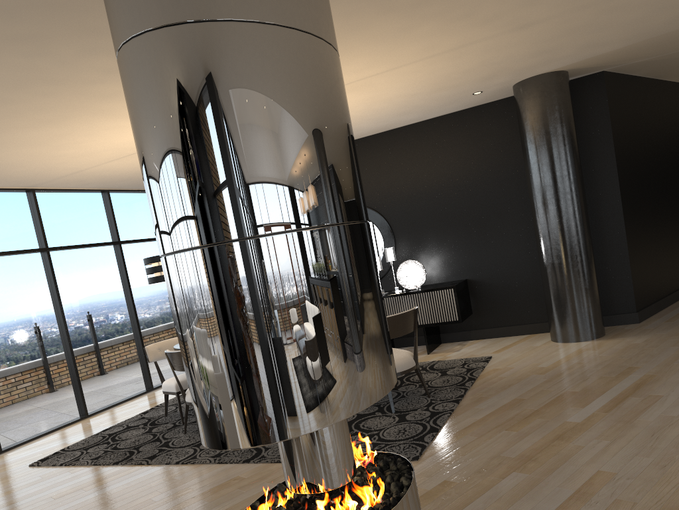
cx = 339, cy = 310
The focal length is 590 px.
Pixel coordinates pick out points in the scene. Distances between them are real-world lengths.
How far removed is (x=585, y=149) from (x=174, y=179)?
19.3 ft

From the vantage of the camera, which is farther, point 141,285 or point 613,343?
point 141,285

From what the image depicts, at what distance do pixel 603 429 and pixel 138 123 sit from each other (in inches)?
128

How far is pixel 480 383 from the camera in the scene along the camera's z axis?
5245mm

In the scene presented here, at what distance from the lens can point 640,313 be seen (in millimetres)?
6467

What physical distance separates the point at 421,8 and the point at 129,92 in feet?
8.16

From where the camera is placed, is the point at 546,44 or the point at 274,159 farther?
the point at 546,44

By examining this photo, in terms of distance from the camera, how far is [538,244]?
6224mm

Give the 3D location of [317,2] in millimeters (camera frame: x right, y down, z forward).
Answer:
(-70, -995, 1888)

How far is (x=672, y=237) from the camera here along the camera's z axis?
23.9ft

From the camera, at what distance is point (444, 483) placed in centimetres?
333

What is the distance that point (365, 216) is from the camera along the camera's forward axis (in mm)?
2057

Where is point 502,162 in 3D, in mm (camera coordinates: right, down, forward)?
(1887, -1715, 6758)

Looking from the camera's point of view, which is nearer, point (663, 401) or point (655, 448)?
point (655, 448)

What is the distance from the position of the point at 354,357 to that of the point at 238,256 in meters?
0.49

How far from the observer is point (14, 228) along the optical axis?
6.49 metres

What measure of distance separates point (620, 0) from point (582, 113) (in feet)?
7.69

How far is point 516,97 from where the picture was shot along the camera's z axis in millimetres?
6078

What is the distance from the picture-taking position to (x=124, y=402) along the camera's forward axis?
753 centimetres

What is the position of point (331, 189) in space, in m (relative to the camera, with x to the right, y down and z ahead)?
(-0.02, -0.38, 1.83)

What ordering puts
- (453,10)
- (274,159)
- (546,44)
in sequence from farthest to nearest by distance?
(546,44) → (453,10) → (274,159)

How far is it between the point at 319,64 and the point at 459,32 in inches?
107

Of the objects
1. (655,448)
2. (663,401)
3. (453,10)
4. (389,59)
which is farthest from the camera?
(389,59)
